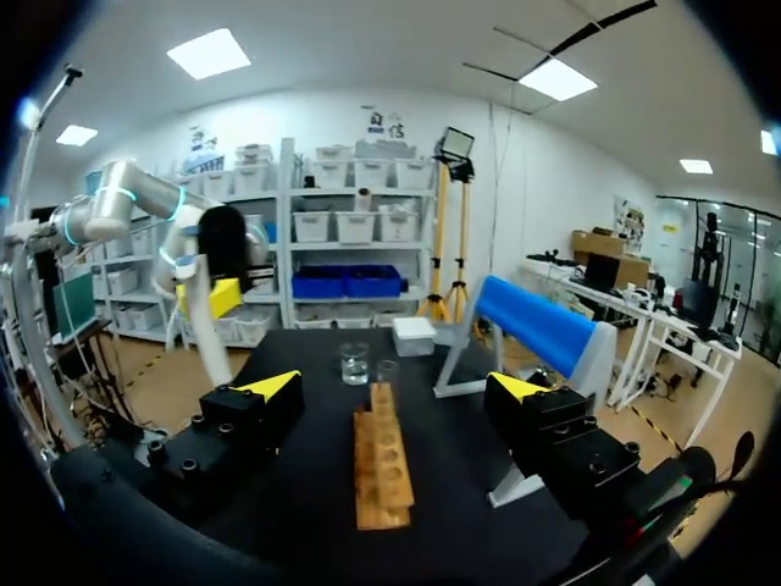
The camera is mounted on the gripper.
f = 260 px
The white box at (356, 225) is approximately 0.26 m in width.
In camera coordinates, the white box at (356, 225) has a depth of 1.80 m.
